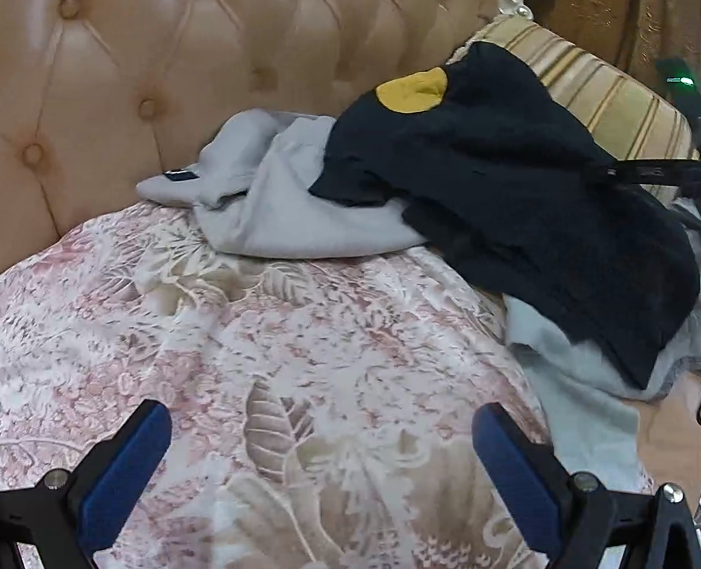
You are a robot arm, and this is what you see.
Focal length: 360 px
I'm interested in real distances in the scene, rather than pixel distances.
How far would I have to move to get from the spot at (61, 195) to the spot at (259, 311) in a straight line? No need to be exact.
Roughly 27 cm.
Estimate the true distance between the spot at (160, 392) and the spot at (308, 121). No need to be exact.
Roughly 33 cm.
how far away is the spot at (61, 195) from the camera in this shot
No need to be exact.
Roughly 27 cm.
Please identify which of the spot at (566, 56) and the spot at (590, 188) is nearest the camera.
The spot at (590, 188).
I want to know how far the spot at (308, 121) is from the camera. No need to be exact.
Roughly 38 cm.
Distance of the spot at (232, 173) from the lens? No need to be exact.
Roughly 29 cm.
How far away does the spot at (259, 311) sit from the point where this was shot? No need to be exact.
Roughly 22 cm.
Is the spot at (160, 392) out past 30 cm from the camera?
No.
